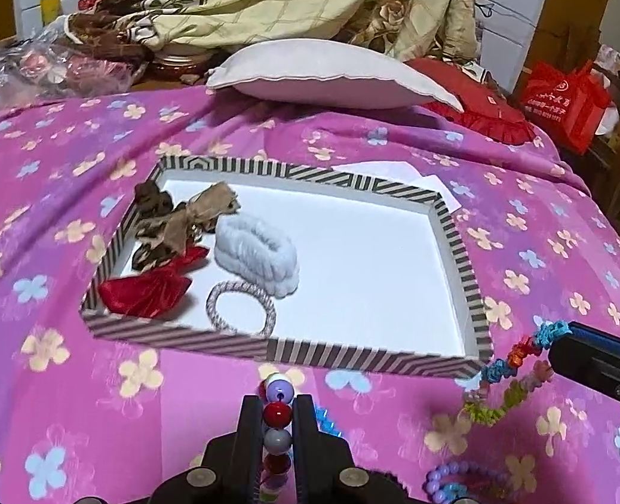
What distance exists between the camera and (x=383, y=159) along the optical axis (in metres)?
0.539

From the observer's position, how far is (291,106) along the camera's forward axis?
2.007 ft

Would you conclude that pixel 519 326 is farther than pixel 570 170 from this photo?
No

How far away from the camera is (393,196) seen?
1.410 ft

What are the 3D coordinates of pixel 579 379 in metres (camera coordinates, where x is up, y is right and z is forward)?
(-0.048, 0.118, 0.120)

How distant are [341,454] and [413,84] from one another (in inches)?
23.75

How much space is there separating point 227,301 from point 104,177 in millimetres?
251

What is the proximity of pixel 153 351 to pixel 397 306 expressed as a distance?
0.217 m

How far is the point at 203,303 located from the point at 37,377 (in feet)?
0.514

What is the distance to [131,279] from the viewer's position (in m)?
0.275

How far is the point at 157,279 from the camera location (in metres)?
0.280

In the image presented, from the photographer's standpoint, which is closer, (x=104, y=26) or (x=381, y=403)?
(x=381, y=403)

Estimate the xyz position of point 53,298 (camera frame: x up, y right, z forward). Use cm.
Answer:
(-3.3, -22.7, 26.8)

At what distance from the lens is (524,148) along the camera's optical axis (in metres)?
0.734

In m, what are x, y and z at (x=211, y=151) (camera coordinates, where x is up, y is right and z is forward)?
(0.137, -0.127, 0.464)

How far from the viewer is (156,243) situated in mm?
286

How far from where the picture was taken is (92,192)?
1.261 feet

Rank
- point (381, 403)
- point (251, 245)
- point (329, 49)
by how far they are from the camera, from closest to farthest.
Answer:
point (381, 403), point (251, 245), point (329, 49)

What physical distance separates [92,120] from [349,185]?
0.446 m

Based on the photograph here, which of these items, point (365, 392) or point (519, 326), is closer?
point (365, 392)

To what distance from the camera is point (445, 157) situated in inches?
23.49

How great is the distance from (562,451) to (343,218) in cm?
33.5

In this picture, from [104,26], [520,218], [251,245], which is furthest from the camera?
[104,26]
